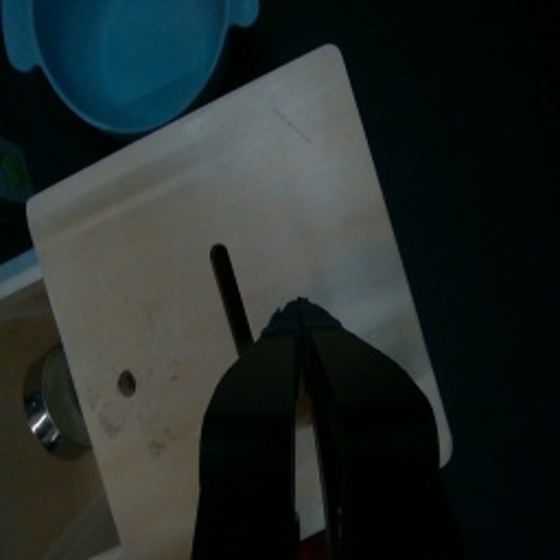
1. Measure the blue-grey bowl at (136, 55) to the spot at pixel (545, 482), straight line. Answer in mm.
roughly 400 millimeters
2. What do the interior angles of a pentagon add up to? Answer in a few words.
540 degrees
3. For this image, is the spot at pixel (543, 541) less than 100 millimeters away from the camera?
no
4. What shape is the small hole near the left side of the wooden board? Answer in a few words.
Round
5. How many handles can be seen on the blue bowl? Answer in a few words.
Two handles
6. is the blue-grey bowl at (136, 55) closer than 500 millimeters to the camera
yes
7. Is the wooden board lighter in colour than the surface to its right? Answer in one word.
Yes
